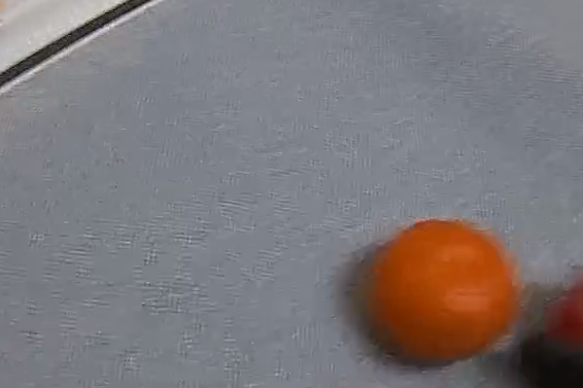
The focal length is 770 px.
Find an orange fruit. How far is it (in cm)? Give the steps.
Position in the image: (440, 282)
Opposite edges: (366, 291), (518, 291)
Size in pixels = 518 - 366 = 152 px
Physical size: about 3.7 cm
Distance = focal length * physical size / size in pixels = 770 * 3.7 / 152 = 18.7 cm
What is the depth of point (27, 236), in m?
0.191
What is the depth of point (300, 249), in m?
0.199
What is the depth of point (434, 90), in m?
0.230
